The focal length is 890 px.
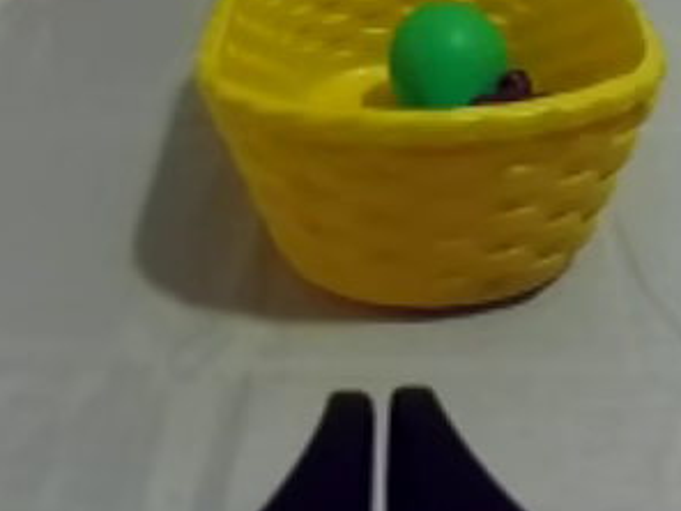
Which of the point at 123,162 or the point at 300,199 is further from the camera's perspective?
the point at 123,162

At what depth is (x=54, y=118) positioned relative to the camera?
52.9cm

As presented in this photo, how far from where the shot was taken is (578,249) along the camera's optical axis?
383mm

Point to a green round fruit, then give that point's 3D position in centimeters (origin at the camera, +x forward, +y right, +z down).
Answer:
(445,54), at (42.8, 5.1, -9.9)

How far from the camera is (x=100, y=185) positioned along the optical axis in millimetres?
472

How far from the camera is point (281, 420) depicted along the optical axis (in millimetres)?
346

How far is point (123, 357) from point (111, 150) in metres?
0.164

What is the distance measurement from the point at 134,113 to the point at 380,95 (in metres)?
0.152

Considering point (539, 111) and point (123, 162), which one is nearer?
point (539, 111)

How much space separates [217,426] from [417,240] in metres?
0.107

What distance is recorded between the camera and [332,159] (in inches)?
12.17

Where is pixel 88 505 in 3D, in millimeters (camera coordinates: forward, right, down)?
(320, -95, 95)

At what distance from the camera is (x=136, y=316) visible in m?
0.396

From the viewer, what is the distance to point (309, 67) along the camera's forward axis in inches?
19.13

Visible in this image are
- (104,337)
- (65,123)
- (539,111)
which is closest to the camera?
(539,111)

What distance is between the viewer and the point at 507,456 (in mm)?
328

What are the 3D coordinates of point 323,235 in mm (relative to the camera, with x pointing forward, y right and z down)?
(347, -7, -8)

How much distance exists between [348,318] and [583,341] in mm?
101

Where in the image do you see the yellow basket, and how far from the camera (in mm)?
(426,201), 320 mm
